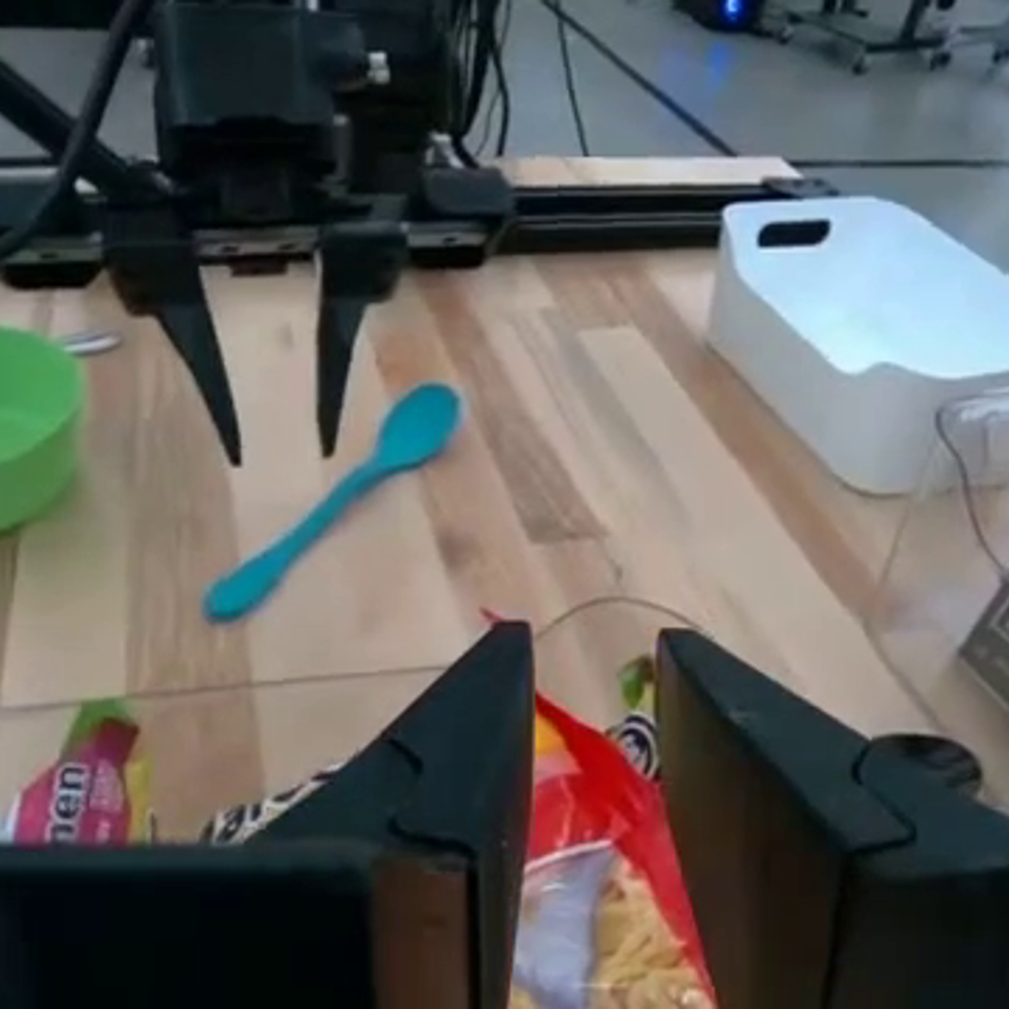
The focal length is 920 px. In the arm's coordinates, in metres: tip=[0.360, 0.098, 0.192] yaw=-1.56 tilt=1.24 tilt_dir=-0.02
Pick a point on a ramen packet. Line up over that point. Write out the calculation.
Ramen packet: pixel (79, 802)
Going straight down, the gripper lands at: (526, 976)
Offset right in the image ≈ -0.102 m
Offset up in the image ≈ 0.046 m
Image right, in the arm's axes = (cos(yaw), sin(yaw)) = (cos(-1.56), sin(-1.56)) = (0.011, -1.000)
Image up, in the arm's axes = (-sin(yaw), cos(yaw)) = (1.000, 0.011)
Move = offset right × image right + offset up × image up = -0.102 × (0.011, -1.000) + 0.046 × (1.000, 0.011) = (0.045, 0.103) m
Target = tip + move = (0.360, 0.098) + (0.045, 0.103) = (0.405, 0.201) m
Distance to move = √(0.045² + 0.103²) = 0.112 m
Already lined up (within 0.02 m)? 0.112 ≥ 0.02, so no
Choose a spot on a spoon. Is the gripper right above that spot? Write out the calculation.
Spoon: pixel (421, 419)
Going straight down, the gripper lands at: (526, 976)
Offset right in the image ≈ -0.043 m
Offset up in the image ≈ 0.325 m
Image right, in the arm's axes = (cos(yaw), sin(yaw)) = (cos(-1.56), sin(-1.56)) = (0.011, -1.000)
Image up, in the arm's axes = (-sin(yaw), cos(yaw)) = (1.000, 0.011)
Move = offset right × image right + offset up × image up = -0.043 × (0.011, -1.000) + 0.325 × (1.000, 0.011) = (0.325, 0.047) m
Target = tip + move = (0.360, 0.098) + (0.325, 0.047) = (0.685, 0.145) m
Distance to move = √(0.325² + 0.047²) = 0.328 m
Lined up (within 0.02 m)? 0.328 ≥ 0.02, so no
